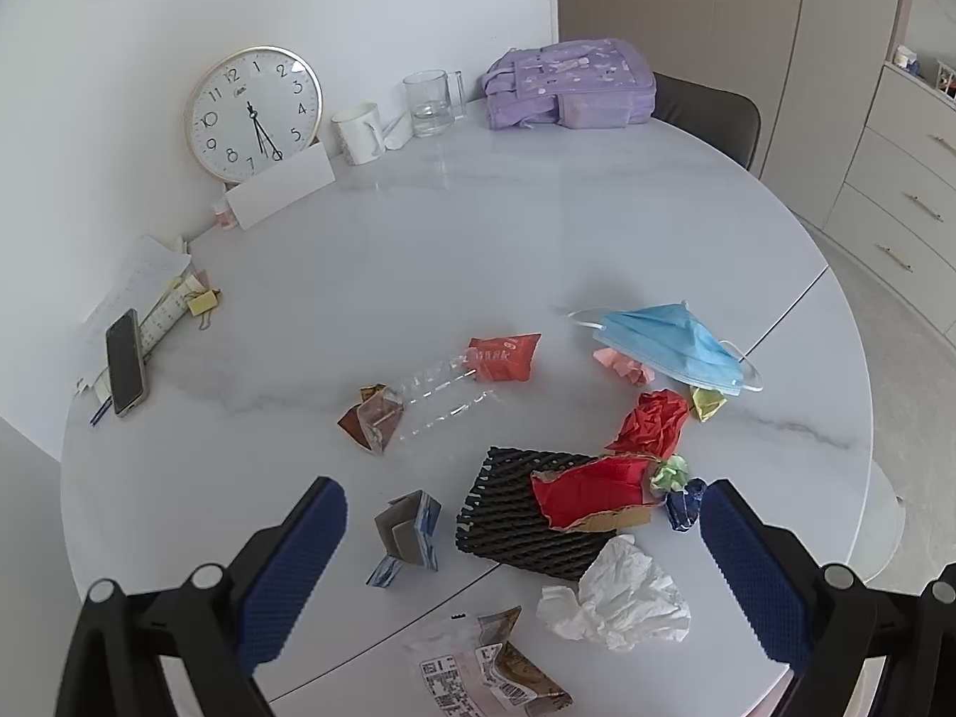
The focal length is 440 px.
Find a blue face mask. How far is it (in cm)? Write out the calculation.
Position in the image: (668, 346)
Edge pixels: (654, 371), (688, 307)
Span in pixels = √((688 − 654)² + (371 − 307)²) = 72 px
True span ≈ 6.7 cm
Depth = focal length × true span ÷ span in pixels = 440 × 6.7 ÷ 72 = 40.9 cm
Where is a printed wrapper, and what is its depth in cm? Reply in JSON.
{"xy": [491, 679], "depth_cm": 24.3}
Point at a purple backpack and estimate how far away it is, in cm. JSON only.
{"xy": [570, 83], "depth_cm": 68.3}
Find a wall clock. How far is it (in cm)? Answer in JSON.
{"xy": [253, 112], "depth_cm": 55.2}
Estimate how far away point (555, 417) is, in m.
0.402
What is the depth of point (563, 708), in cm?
24.7
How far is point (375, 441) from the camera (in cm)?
37.7
